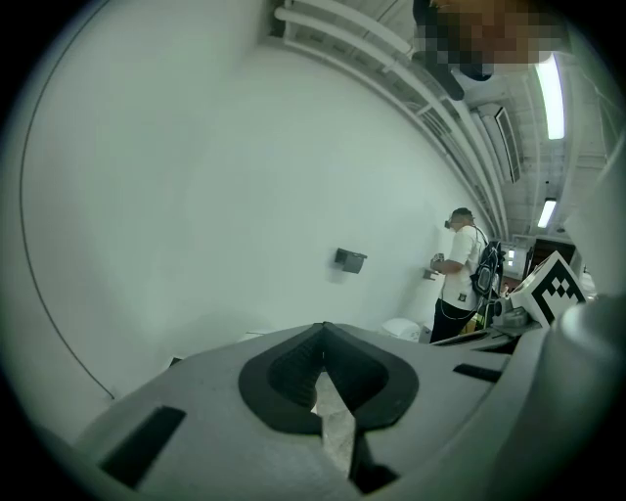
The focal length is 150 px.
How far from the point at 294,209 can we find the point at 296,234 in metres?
0.142

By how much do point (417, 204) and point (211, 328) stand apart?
74.03 inches

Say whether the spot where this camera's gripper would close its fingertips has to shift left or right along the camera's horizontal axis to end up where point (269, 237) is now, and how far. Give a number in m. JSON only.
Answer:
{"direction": "left", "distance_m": 0.284}

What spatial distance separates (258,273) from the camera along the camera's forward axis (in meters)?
0.808

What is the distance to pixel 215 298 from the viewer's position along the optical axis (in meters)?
0.735

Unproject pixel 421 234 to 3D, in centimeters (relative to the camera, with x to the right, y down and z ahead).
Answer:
(99.7, -16.1, 127.4)

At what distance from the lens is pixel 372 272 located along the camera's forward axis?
3.631 feet

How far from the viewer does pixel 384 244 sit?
111.0 cm

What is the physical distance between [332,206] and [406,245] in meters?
0.795

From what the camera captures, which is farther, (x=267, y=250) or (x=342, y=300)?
(x=342, y=300)

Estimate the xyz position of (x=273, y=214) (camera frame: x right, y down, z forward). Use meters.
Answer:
(-0.252, -0.200, 0.787)

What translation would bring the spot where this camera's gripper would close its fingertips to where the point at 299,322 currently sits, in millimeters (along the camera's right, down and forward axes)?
(-138, 438, 841)

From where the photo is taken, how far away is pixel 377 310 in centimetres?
121.0

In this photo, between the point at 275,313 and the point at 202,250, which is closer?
the point at 202,250

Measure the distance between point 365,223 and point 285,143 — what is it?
28.82 inches

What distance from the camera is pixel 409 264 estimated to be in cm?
127.3

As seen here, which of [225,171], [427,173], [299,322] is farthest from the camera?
[427,173]

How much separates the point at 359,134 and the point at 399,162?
435mm

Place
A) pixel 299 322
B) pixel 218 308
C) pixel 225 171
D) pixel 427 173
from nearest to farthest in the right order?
pixel 225 171, pixel 218 308, pixel 299 322, pixel 427 173

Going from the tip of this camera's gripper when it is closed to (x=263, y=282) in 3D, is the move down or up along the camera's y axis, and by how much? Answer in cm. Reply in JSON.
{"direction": "down", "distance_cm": 13.2}

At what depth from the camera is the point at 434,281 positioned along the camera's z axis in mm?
1537

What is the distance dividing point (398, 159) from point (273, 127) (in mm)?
1002

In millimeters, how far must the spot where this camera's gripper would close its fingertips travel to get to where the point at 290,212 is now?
777

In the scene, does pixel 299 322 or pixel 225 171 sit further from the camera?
pixel 299 322

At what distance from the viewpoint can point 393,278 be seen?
1.216 metres

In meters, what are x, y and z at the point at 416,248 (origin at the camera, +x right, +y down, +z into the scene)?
(0.936, -0.027, 1.275)

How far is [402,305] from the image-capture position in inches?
53.03
